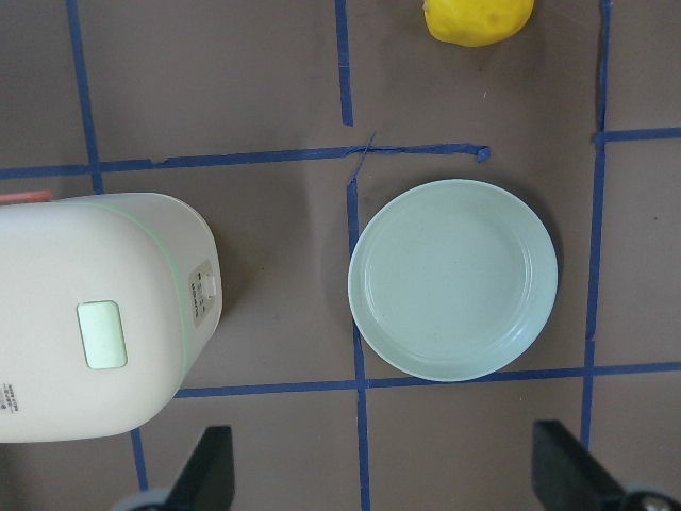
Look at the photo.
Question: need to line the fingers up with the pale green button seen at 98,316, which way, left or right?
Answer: left

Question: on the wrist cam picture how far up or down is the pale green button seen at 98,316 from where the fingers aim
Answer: up: 6mm

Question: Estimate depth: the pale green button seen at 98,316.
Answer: 308mm

